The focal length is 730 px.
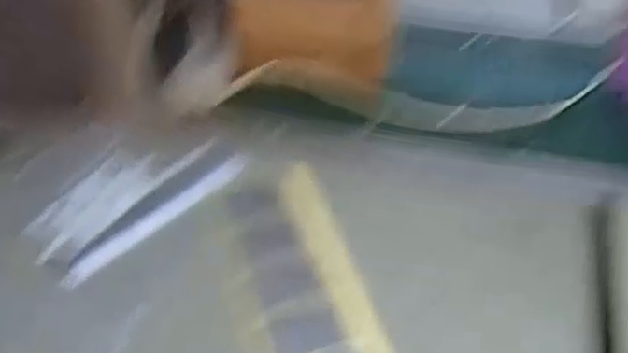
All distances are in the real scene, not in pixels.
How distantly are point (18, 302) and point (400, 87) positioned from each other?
1.517ft

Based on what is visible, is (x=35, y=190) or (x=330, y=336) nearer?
(x=330, y=336)

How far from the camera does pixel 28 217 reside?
67.9cm

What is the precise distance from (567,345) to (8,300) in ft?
1.464

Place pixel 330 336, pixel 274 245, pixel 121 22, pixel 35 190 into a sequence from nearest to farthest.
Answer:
pixel 330 336, pixel 274 245, pixel 35 190, pixel 121 22

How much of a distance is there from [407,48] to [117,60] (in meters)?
0.349

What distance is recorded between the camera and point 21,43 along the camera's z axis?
766mm

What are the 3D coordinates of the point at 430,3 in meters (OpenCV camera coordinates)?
(0.169, -0.250, 1.062)

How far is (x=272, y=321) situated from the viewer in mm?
574

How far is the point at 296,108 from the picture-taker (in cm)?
81.9

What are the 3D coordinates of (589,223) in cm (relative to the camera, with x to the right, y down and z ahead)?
(25.5, 4.3, 66.0)

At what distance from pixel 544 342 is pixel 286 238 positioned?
23.7 cm

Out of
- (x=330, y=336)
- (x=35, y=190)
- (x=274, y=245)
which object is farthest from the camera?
(x=35, y=190)

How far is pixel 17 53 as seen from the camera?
766 mm

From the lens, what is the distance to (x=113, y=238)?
0.672 metres

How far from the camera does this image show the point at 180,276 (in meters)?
0.627

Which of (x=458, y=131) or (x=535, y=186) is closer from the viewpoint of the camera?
(x=535, y=186)

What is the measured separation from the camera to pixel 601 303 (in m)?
0.587

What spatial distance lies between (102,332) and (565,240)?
40.2cm

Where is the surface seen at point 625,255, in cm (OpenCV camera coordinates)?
(27.7, 7.0, 63.1)

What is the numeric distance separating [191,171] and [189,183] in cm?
1.8

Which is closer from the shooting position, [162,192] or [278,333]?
[278,333]

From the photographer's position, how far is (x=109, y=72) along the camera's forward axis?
80.1 centimetres
